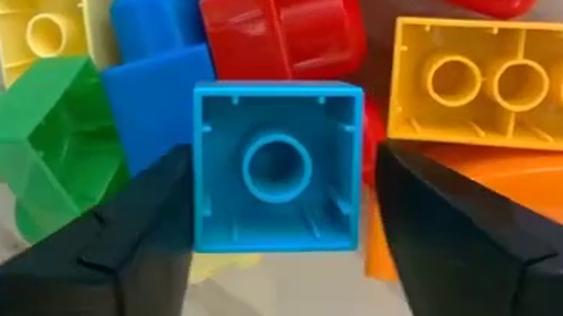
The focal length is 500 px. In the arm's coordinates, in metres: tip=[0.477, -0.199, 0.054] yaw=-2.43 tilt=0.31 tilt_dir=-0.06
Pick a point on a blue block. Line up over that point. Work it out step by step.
Blue block: pixel (276, 128)
Going straight down, the gripper lands at: (297, 173)
Offset right in the image: about -0.003 m
Offset up in the image: about 0.012 m
Image right, in the arm's axes = (cos(yaw), sin(yaw)) = (cos(-2.43), sin(-2.43)) = (-0.757, -0.653)
Image up, in the arm's axes = (-sin(yaw), cos(yaw)) = (0.653, -0.757)
Move = offset right * image right + offset up * image up = -0.003 * (-0.757, -0.653) + 0.012 * (0.653, -0.757) = (0.010, -0.007) m
Goal = tip + move = (0.477, -0.199) + (0.010, -0.007) = (0.487, -0.206) m
Length of the move = sqrt(0.010^2 + (-0.007)^2) = 0.012 m
Lined up before moving (within 0.02 m)? 0.012 < 0.02, so yes
